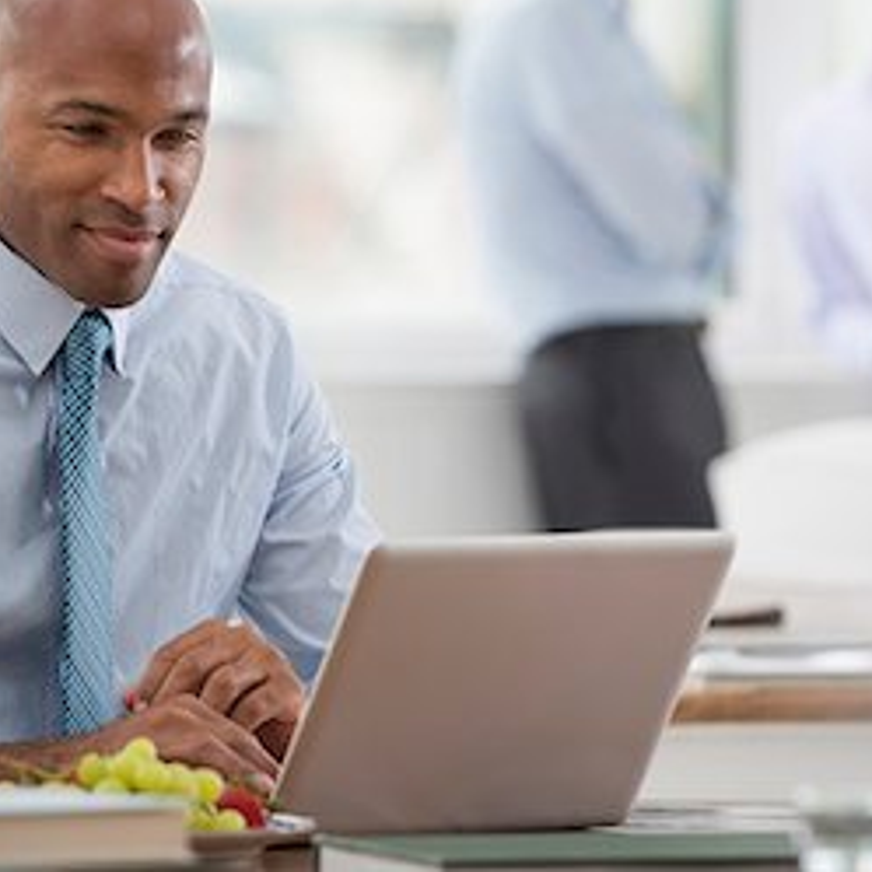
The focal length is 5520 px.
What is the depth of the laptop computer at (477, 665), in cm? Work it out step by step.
Edges: (279, 808), (729, 538)
Real span ≈ 30.1 cm
Apparent span = √((729 - 279)² + (808 - 538)²) = 525 px
Depth = focal length · real span / apparent span = 5520 · 30.1 / 525 = 316.5 cm
